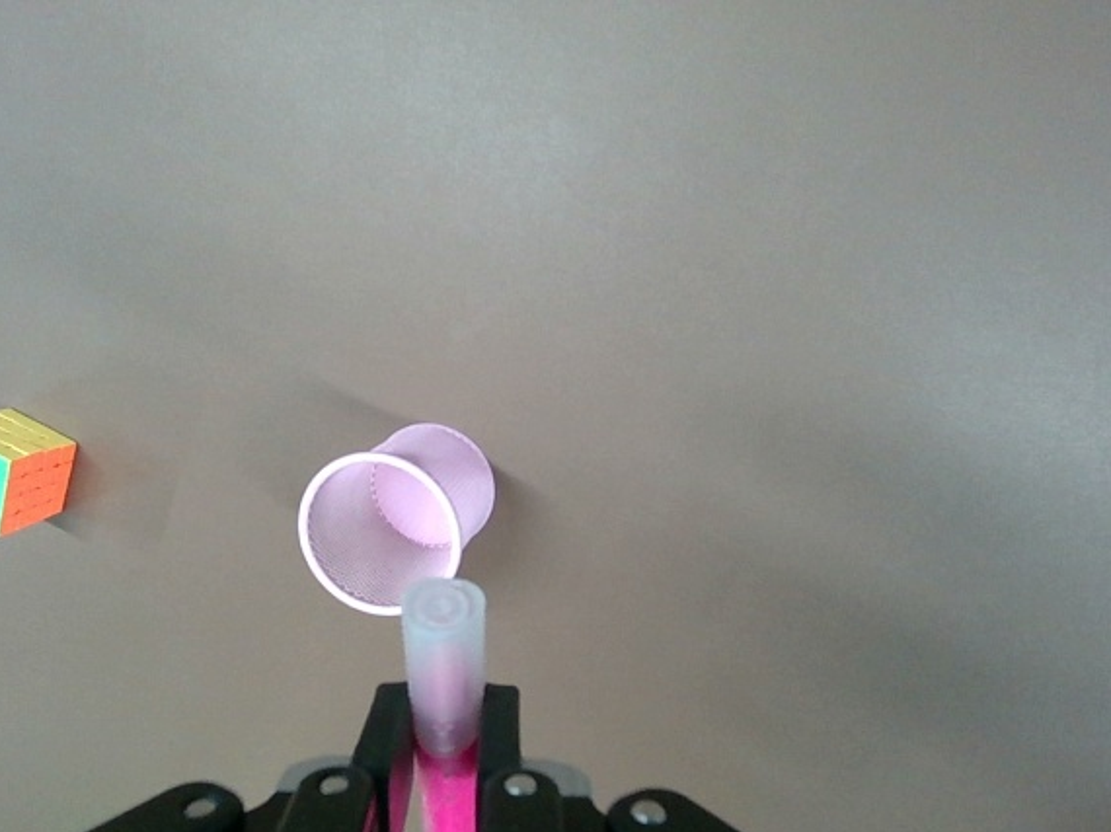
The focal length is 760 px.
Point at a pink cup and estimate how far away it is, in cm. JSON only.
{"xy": [390, 515], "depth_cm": 48.9}
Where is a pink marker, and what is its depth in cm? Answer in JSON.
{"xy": [441, 608], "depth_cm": 14.2}
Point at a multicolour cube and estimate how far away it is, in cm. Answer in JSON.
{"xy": [0, 466], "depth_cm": 48.4}
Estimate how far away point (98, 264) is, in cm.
49.6
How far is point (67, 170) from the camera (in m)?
0.483
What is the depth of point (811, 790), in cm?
47.9
